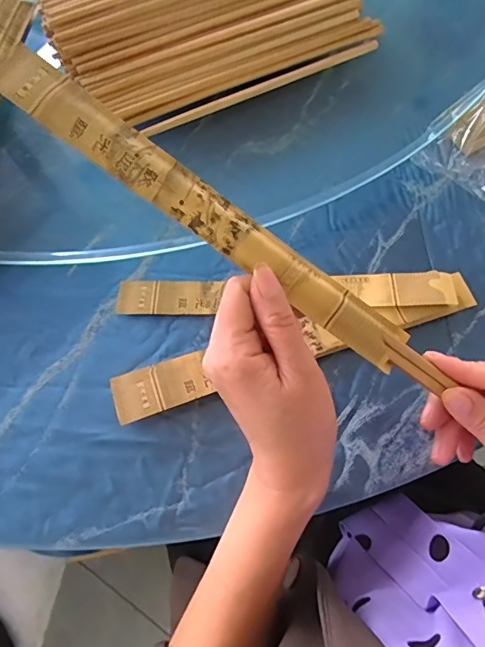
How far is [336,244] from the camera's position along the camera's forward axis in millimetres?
400

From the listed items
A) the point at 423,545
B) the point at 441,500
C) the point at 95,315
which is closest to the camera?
the point at 423,545

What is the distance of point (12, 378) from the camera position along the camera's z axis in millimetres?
373

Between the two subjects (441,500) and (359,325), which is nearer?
(359,325)

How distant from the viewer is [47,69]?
0.811ft

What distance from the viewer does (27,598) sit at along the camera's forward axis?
586 mm

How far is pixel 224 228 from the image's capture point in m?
0.25

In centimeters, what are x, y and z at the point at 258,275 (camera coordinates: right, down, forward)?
(0.9, -2.6, 25.0)

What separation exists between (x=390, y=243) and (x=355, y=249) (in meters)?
0.03

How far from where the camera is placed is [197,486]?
33.8cm

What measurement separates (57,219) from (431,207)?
1.053 feet

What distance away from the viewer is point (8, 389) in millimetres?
370

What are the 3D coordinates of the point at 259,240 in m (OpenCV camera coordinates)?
(0.009, -0.045, 0.255)

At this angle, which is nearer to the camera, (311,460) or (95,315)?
(311,460)

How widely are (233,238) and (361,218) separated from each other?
19.2 cm

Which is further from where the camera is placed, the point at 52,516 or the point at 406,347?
the point at 52,516

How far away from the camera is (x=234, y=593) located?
0.27 metres

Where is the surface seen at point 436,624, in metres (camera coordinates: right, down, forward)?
(0.099, 0.153, 0.243)

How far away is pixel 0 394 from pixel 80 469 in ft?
0.29

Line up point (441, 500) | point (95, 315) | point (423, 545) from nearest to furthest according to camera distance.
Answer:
point (423, 545) → point (95, 315) → point (441, 500)

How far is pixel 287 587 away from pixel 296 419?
17.2 cm

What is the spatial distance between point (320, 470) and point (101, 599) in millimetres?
900

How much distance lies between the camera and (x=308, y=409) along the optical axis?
25.1 centimetres
